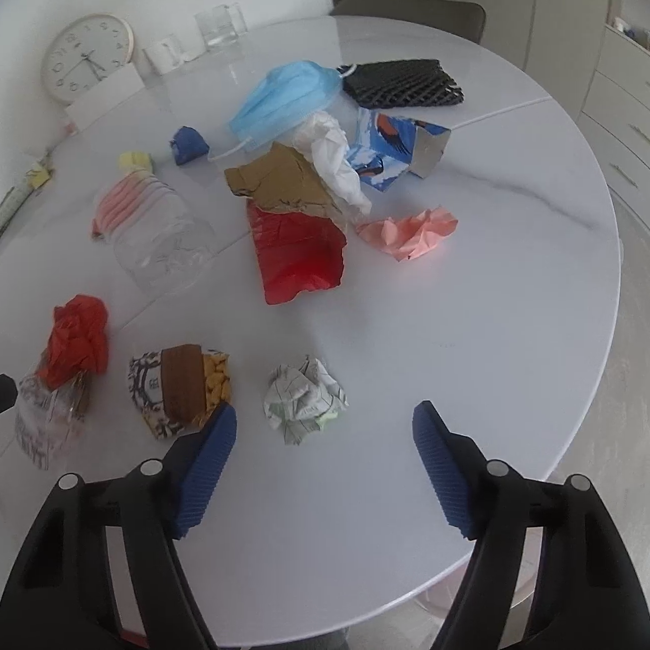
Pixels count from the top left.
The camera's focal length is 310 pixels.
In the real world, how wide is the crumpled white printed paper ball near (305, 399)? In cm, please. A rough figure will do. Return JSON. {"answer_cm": 4}
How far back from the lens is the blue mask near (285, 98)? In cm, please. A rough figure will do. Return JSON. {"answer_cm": 23}
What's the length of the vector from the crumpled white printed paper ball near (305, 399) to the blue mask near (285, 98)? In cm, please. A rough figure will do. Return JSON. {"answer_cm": 26}
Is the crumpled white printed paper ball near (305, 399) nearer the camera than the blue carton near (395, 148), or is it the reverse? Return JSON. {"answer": "crumpled white printed paper ball"}
